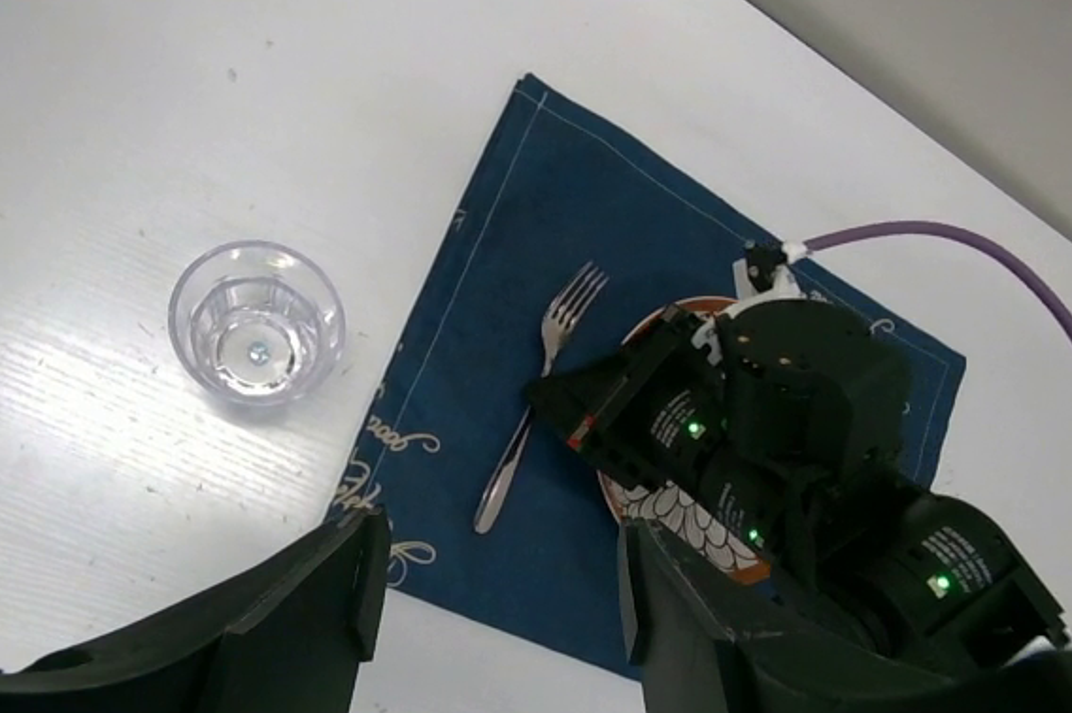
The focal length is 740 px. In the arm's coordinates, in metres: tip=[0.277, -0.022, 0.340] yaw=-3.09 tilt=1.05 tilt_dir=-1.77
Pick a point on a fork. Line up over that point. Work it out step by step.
Fork: at (576, 297)
Where the gripper would land: (311, 529)
Gap right in the image: about 0.176 m
Gap up in the image: about 0.166 m
Image right, in the arm's axes = (cos(yaw), sin(yaw)) = (cos(-3.09), sin(-3.09)) = (-0.999, -0.052)
Image up, in the arm's axes = (-sin(yaw), cos(yaw)) = (0.052, -0.999)
Move = gap right * image right + gap up * image up = 0.176 * (-0.999, -0.052) + 0.166 * (0.052, -0.999) = (-0.167, -0.175) m
New position = tip + move = (0.277, -0.022) + (-0.167, -0.175) = (0.110, -0.197) m
Length of the move = sqrt((-0.167)^2 + (-0.175)^2) = 0.242 m
Lined up to begin with (within 0.02 m)? 0.242 >= 0.02, so no
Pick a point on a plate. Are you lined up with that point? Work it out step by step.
Plate: at (669, 506)
Where the gripper would land: (311, 529)
Gap right in the image: about 0.239 m
Gap up in the image: about 0.018 m
Image right, in the arm's axes = (cos(yaw), sin(yaw)) = (cos(-3.09), sin(-3.09)) = (-0.999, -0.052)
Image up, in the arm's axes = (-sin(yaw), cos(yaw)) = (0.052, -0.999)
Move = gap right * image right + gap up * image up = 0.239 * (-0.999, -0.052) + 0.018 * (0.052, -0.999) = (-0.238, -0.030) m
New position = tip + move = (0.277, -0.022) + (-0.238, -0.030) = (0.039, -0.052) m
Length of the move = sqrt((-0.238)^2 + (-0.030)^2) = 0.240 m
Lined up (within 0.02 m)? 0.240 >= 0.02, so no
